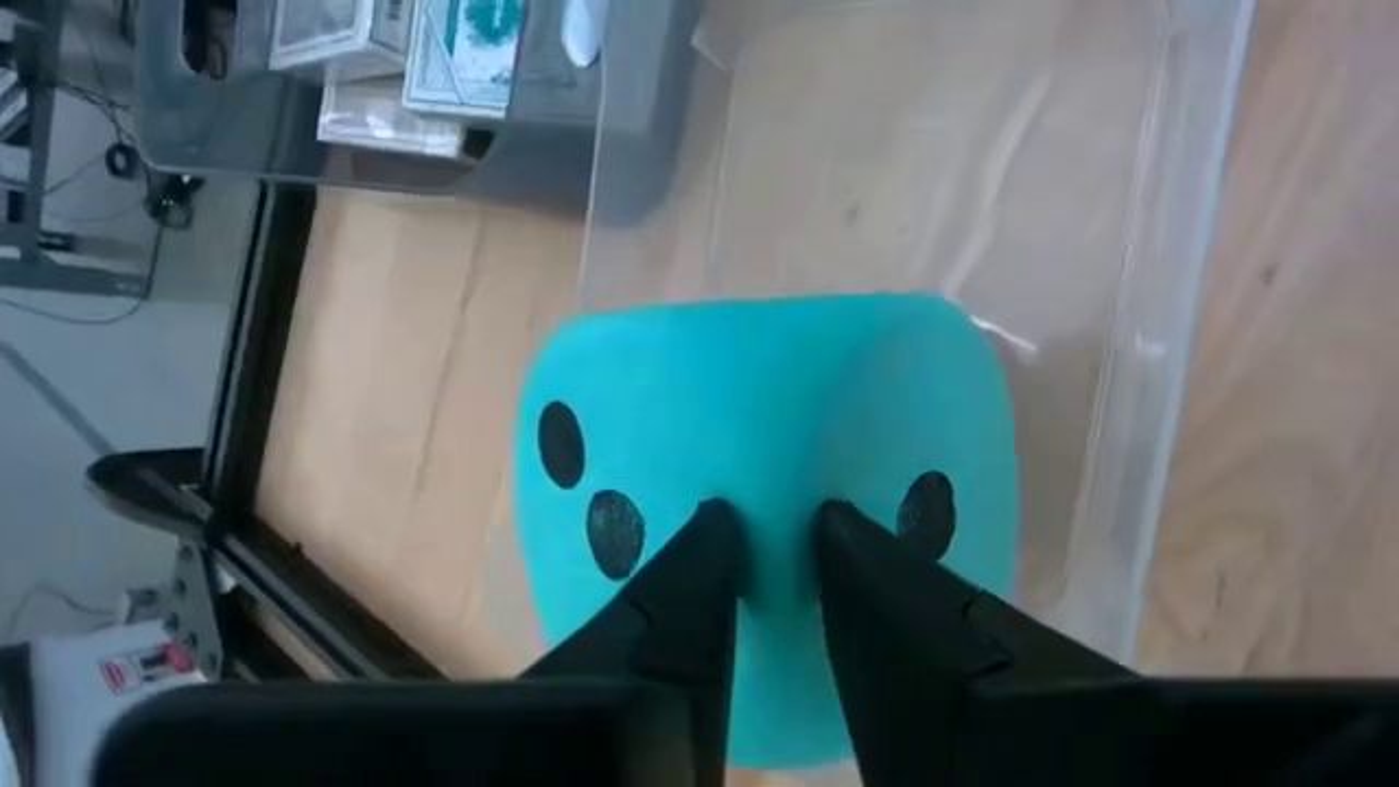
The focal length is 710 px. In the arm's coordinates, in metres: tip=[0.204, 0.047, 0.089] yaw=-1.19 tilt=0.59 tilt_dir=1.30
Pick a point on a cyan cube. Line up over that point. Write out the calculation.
Cyan cube: at (763, 482)
Going straight down, the gripper lands at: (770, 523)
Offset right in the picture ≈ 0.003 m
Offset up in the picture ≈ 0.008 m
Picture right, in the arm's axes = (cos(yaw), sin(yaw)) = (cos(-1.19), sin(-1.19)) = (0.372, -0.928)
Picture up, in the arm's axes = (-sin(yaw), cos(yaw)) = (0.928, 0.372)
Move = offset right × picture right + offset up × picture up = 0.003 × (0.372, -0.928) + 0.008 × (0.928, 0.372) = (0.009, 0.000) m
Target = tip + move = (0.204, 0.047) + (0.009, 0.000) = (0.213, 0.047) m
Distance to move = √(0.009² + 0.000²) = 0.009 m
Lined up to begin with (within 0.02 m)? 0.009 < 0.02, so yes
